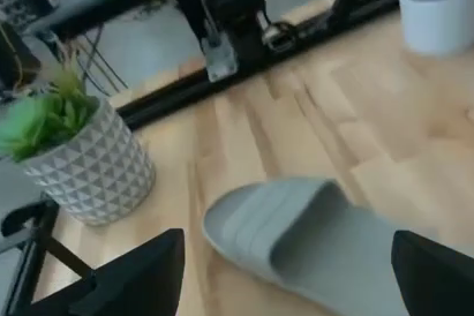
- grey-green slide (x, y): (328,256)
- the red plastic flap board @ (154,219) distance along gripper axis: no red plastic flap board visible
